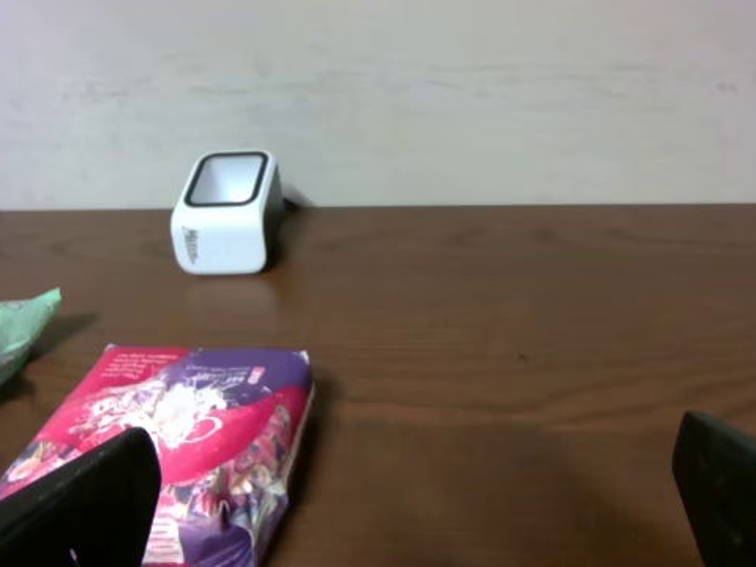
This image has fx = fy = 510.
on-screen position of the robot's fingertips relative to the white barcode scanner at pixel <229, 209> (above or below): below
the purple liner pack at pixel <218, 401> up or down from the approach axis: down
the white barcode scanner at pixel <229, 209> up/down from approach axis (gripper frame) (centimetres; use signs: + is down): +6
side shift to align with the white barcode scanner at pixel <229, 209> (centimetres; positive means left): +16
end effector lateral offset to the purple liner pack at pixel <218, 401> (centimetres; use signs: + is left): +10
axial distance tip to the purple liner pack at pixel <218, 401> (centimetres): 14
